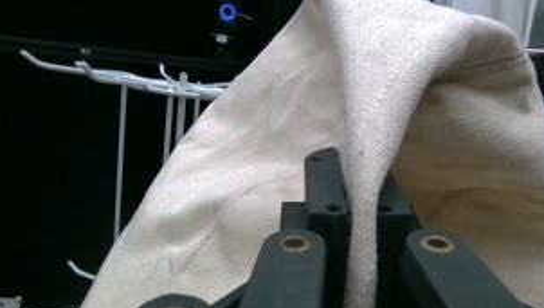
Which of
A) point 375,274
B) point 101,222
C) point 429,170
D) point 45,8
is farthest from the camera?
point 101,222

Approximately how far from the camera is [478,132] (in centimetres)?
13.3

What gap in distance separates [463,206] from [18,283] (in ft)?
5.224

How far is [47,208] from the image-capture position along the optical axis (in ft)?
4.446

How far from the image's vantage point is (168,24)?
4.506ft

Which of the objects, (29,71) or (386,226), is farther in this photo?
(29,71)

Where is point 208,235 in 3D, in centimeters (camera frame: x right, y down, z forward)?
(-2.4, 3.1, 15.3)

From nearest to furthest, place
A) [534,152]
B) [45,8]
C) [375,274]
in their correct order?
[375,274], [534,152], [45,8]

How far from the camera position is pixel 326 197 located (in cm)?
8.5

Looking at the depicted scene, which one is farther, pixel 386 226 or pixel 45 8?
pixel 45 8

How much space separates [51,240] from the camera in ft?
4.571

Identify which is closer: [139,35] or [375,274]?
[375,274]

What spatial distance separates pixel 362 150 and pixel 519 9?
1.962 meters

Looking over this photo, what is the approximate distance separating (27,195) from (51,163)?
122mm

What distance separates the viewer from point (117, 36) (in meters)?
1.283

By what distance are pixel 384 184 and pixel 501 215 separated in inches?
3.78

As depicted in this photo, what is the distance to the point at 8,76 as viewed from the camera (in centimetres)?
116.9

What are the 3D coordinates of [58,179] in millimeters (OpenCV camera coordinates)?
(-694, 83, 1345)

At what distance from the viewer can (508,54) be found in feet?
0.396

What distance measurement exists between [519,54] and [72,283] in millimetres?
1669

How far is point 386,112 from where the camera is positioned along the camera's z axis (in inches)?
3.46

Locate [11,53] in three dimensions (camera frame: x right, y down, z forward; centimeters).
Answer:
(-72.0, -28.1, 115.5)

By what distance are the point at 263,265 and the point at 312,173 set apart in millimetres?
36
